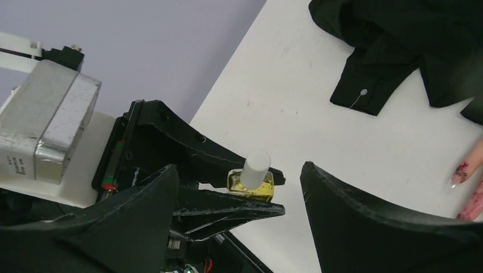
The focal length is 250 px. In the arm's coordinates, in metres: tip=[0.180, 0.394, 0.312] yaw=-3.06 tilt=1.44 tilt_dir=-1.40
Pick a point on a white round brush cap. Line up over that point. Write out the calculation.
White round brush cap: pixel (257, 162)
Spot straight below the gripper: (249, 173)
Offset right in the picture ≈ 0.009 m
Offset up in the picture ≈ 0.003 m
Picture right, in the arm's axes = (cos(yaw), sin(yaw)) = (cos(-3.06), sin(-3.06)) = (-0.997, -0.082)
Picture up, in the arm's axes = (-sin(yaw), cos(yaw)) = (0.082, -0.997)
Move = offset right * picture right + offset up * picture up = 0.009 * (-0.997, -0.082) + 0.003 * (0.082, -0.997) = (-0.009, -0.004) m
Target = tip + move = (0.180, 0.394) + (-0.009, -0.004) = (0.171, 0.390) m
Length of the move = sqrt((-0.009)^2 + (-0.004)^2) = 0.010 m
Lined up already (within 0.02 m)? 0.010 < 0.02, so yes
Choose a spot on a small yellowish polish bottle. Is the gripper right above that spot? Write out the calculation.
Small yellowish polish bottle: pixel (250, 184)
Spot straight below the gripper: (249, 173)
Offset right in the picture ≈ -0.007 m
Offset up in the picture ≈ -0.002 m
Picture right, in the arm's axes = (cos(yaw), sin(yaw)) = (cos(-3.06), sin(-3.06)) = (-0.997, -0.082)
Picture up, in the arm's axes = (-sin(yaw), cos(yaw)) = (0.082, -0.997)
Move = offset right * picture right + offset up * picture up = -0.007 * (-0.997, -0.082) + (-0.002) * (0.082, -0.997) = (0.007, 0.003) m
Target = tip + move = (0.180, 0.394) + (0.007, 0.003) = (0.187, 0.397) m
Length of the move = sqrt(0.007^2 + 0.003^2) = 0.008 m
Lined up (within 0.02 m)? 0.008 < 0.02, so yes
